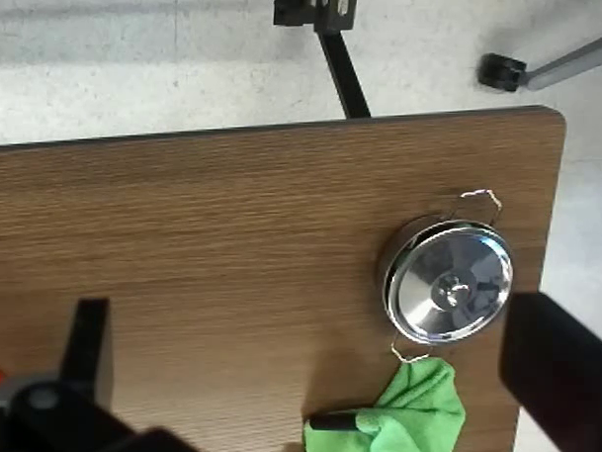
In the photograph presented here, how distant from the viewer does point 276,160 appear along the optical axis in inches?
20.63

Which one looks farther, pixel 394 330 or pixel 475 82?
pixel 475 82

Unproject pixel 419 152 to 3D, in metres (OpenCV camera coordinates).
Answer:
(0.085, -0.053, 0.550)

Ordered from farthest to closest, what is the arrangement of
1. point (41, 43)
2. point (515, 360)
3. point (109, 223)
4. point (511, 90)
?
point (511, 90), point (41, 43), point (109, 223), point (515, 360)

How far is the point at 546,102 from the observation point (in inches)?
58.67

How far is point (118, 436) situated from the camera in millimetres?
96

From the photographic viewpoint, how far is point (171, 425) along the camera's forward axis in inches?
22.86

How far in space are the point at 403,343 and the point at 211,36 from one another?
77.5 cm

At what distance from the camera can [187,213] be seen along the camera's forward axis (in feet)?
1.710

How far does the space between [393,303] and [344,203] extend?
8.3cm

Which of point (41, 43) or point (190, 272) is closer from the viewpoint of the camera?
point (190, 272)

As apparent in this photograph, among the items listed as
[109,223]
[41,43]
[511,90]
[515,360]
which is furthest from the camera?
[511,90]

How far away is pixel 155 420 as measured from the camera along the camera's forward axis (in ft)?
1.888

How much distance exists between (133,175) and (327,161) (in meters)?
0.140

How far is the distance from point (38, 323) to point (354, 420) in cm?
26.8

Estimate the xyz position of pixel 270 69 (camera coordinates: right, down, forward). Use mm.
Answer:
(-55, -269, 1264)

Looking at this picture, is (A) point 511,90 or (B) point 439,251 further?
(A) point 511,90

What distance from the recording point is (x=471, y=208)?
576 mm

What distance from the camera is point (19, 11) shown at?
3.666 feet

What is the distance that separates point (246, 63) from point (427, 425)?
807 millimetres

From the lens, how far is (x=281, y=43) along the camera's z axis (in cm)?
125.5

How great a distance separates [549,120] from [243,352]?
0.287 meters

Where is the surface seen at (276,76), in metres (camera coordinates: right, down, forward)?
(-0.045, -0.258, 1.271)
